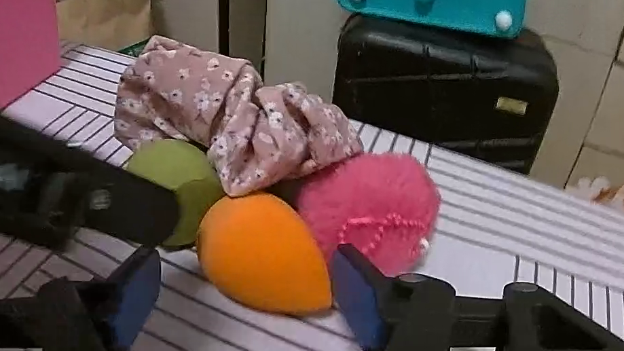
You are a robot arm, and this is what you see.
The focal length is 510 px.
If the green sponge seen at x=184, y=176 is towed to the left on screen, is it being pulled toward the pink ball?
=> no
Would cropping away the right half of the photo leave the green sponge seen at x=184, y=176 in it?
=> yes
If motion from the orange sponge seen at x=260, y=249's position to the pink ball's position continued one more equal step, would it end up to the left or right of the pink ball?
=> right
